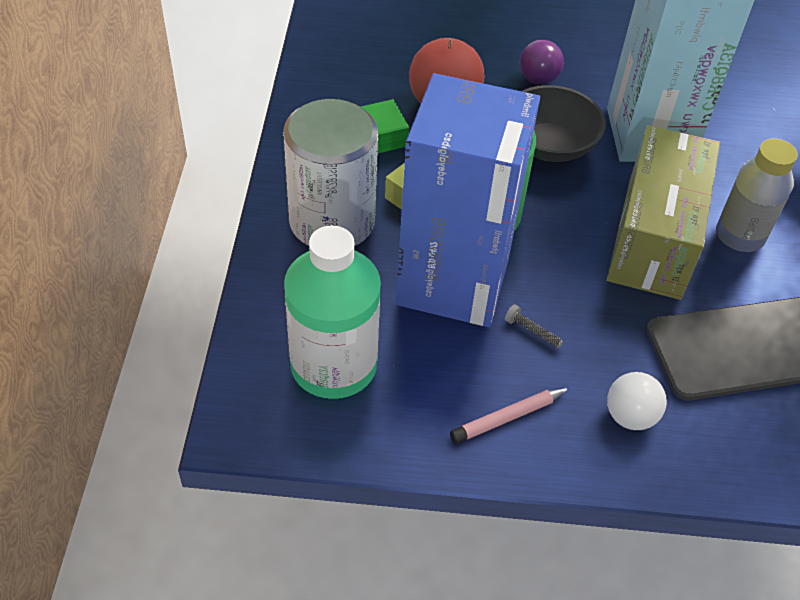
The surface at (x=633, y=426) lies at roughly 740 mm from the camera.
The camera is separated from the pen near (x=504, y=415) by 752 mm.
From the viewpoint of this photo, the box near (x=665, y=212) is 807 mm away.
Judging by eye, the bowl near (x=565, y=123) is 960 mm from the camera.
A string stretched from the box near (x=665, y=212) to the bowl near (x=565, y=123) would measure 190 mm.
